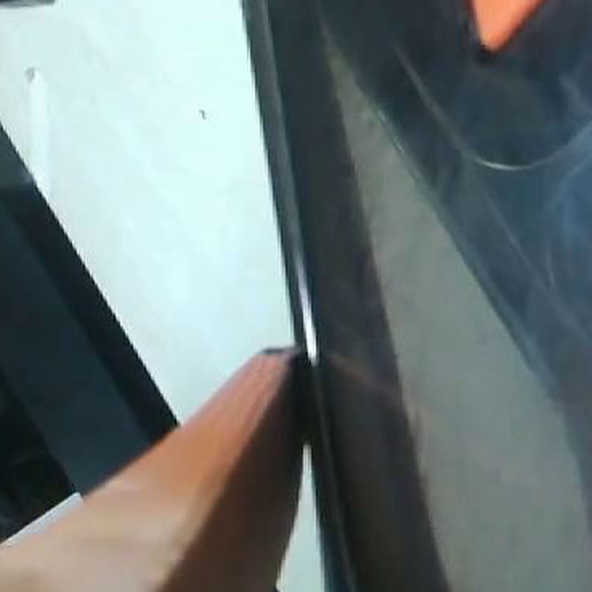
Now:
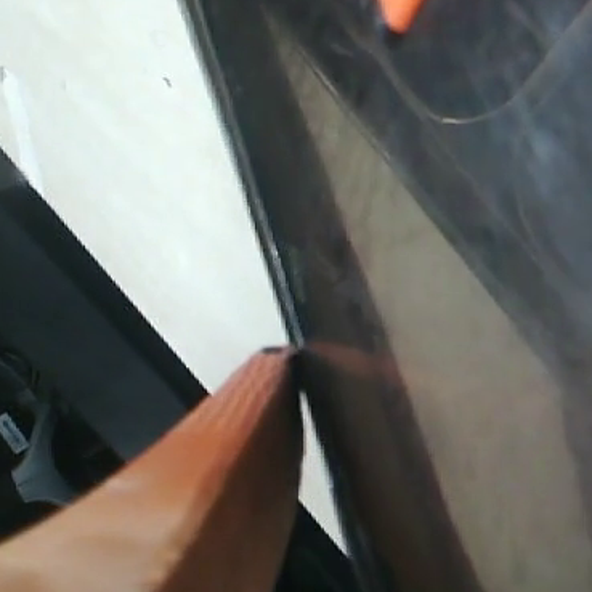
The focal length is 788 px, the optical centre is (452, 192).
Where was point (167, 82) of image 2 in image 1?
[203, 114]
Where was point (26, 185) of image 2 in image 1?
[33, 187]
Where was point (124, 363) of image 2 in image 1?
[94, 380]
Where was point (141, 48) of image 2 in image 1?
[183, 78]
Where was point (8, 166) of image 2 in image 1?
[18, 165]
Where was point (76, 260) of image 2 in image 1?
[68, 269]
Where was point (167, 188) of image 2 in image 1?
[181, 216]
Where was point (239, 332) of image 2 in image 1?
[224, 368]
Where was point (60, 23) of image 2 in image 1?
[104, 38]
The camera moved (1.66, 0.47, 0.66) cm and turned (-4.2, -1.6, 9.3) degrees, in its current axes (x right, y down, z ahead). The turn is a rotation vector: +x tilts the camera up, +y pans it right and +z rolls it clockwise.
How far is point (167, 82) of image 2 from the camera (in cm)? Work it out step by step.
In image 1: (203, 114)
Lens distortion: small
Without the rotation = (203, 114) rotated by (4.2, 1.6, -9.3) degrees = (211, 96)
Shift in x = 211 − 167 = 44 px
Pixels from centre = 211 − 452 = -241 px
Depth = (focal length × move right − pixels from centre × move ahead) / shift = (788 × 1.66 − (-241) × 0.66) / 44 = (1308.08 − (-159.06)) / 44 = 1467.14 / 44 = 33.3 cm
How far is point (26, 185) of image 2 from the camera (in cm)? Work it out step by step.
In image 1: (33, 187)
Lens distortion: small
Without the rotation = (33, 187) rotated by (4.2, 1.6, -9.3) degrees = (61, 195)
Shift in x = 61 − 26 = 35 px
Pixels from centre = 61 − 452 = -391 px
Depth = (focal length × move right − pixels from centre × move ahead) / shift = (788 × 1.66 − (-391) × 0.66) / 35 = (1308.08 − (-258.06)) / 35 = 1566.14 / 35 = 44.7 cm
